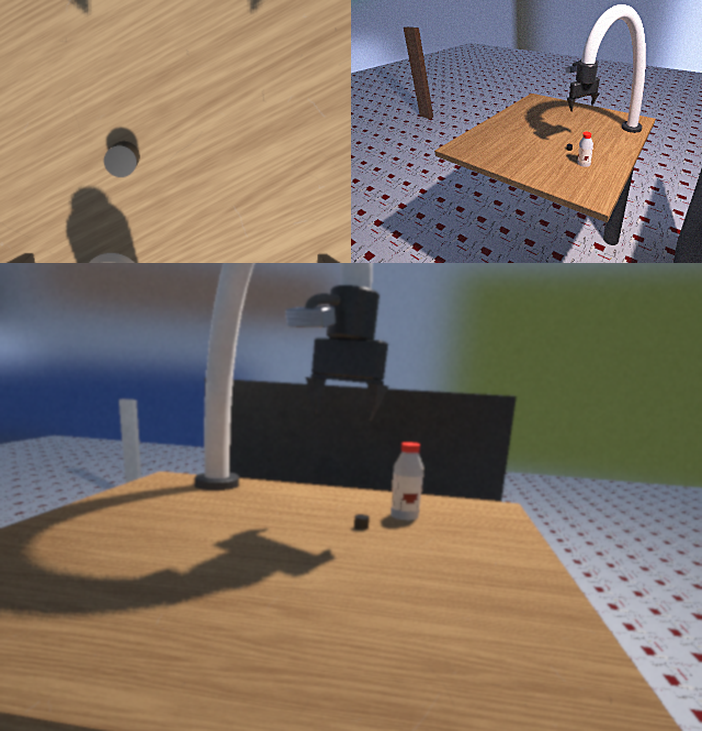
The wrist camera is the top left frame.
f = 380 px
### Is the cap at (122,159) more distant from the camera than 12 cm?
Yes.

